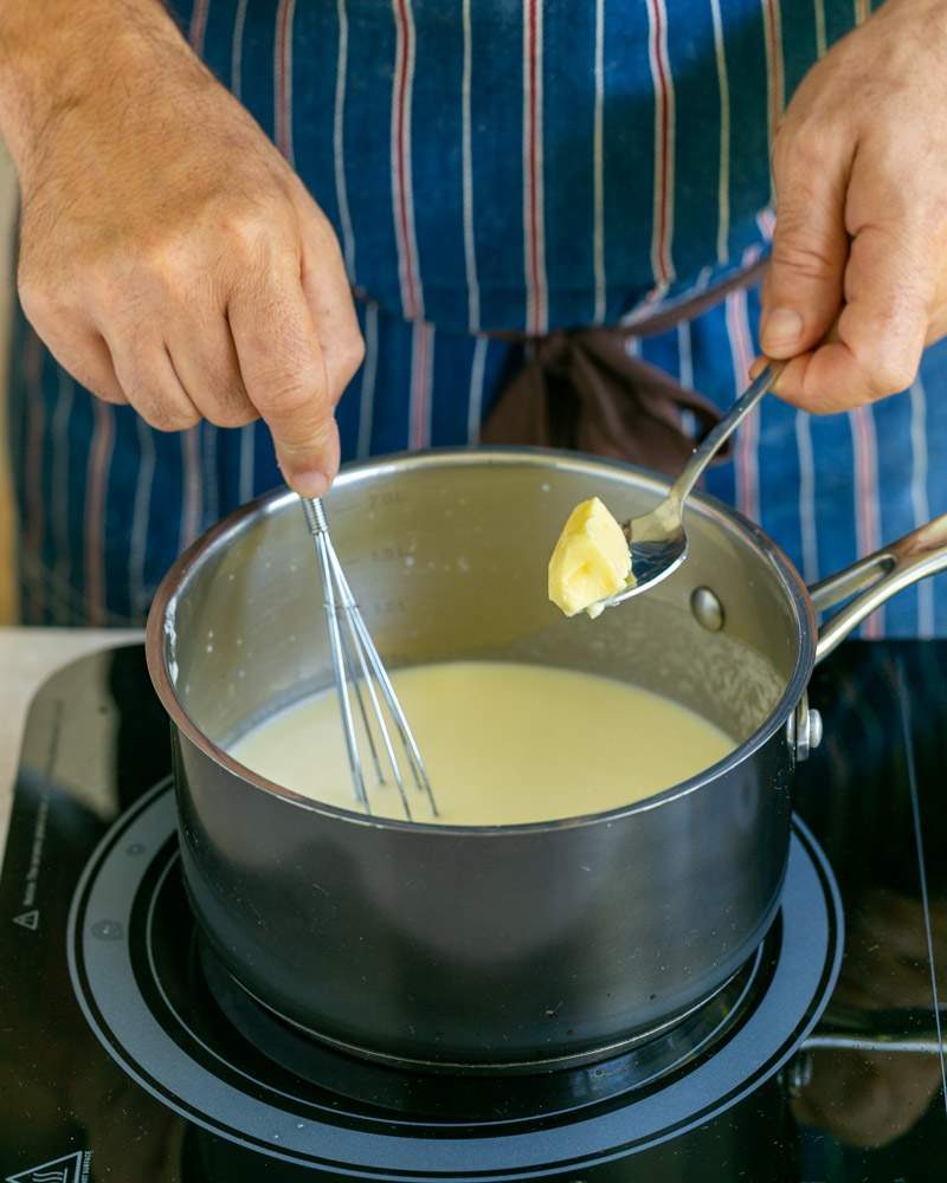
The pat of butter has a width of 2.1 cm.
Tip to tip, the pat of butter measures about 3.1 cm.
The estimated depth of the pat of butter from the camera is 65.9 cm.
